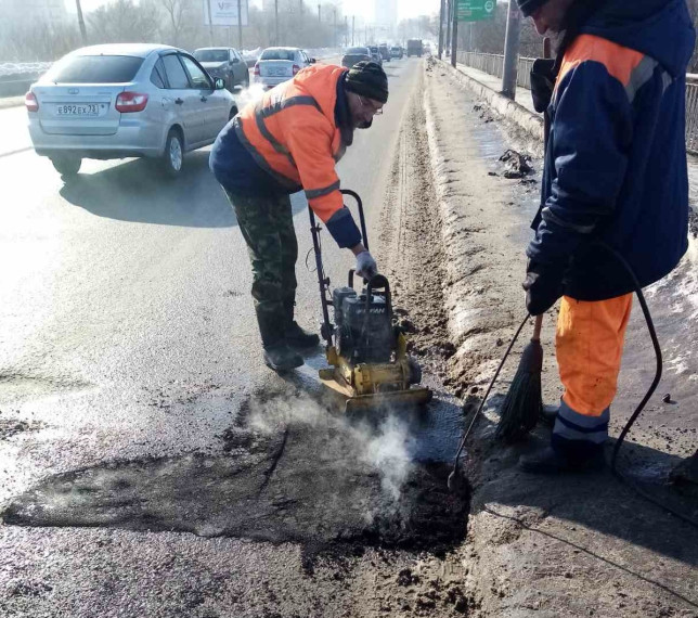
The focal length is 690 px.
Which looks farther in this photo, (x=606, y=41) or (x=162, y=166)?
(x=162, y=166)

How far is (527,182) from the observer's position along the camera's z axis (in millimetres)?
8734

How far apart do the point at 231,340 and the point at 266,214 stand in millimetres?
970

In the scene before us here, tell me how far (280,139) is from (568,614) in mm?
2656

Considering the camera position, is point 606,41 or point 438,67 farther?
point 438,67

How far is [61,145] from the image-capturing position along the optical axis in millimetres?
8797

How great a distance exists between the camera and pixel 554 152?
2539mm

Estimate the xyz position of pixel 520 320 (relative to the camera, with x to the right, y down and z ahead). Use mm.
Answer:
(1159, 77, 4629)

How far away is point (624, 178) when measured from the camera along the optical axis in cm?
247

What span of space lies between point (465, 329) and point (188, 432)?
2056 mm

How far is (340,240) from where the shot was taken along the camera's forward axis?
3.45 m

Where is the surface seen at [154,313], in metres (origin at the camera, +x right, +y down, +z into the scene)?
(-1.42, 0.04, 5.02)

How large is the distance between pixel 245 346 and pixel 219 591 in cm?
222

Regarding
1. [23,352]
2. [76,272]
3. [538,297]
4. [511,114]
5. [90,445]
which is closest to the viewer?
[538,297]

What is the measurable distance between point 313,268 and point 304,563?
144 inches

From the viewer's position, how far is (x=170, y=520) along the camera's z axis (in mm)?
2836

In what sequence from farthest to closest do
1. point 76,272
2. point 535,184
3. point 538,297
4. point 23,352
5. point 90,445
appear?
1. point 535,184
2. point 76,272
3. point 23,352
4. point 90,445
5. point 538,297

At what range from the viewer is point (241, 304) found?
5234mm

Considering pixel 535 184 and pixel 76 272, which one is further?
pixel 535 184

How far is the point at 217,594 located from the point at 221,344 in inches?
90.0

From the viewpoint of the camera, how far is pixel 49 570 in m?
2.54

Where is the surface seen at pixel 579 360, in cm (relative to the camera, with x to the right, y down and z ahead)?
(92, 21, 275)

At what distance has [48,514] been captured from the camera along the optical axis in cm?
286
